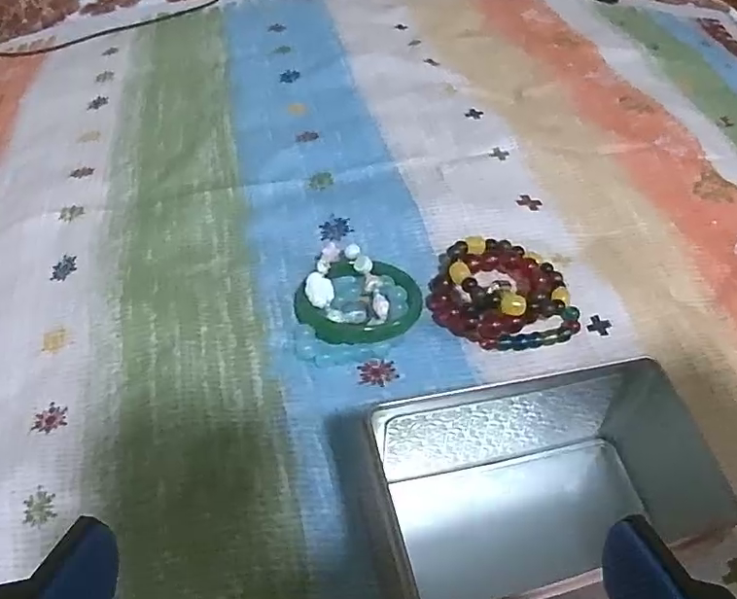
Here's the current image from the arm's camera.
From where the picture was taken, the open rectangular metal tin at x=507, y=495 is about 27.6 cm away.
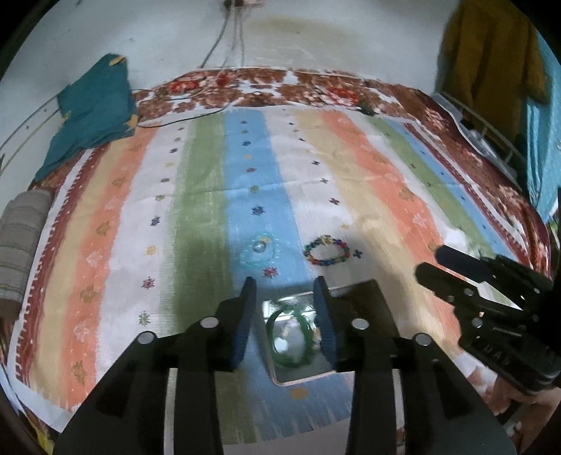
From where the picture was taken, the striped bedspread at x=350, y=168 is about 47.4 cm away.
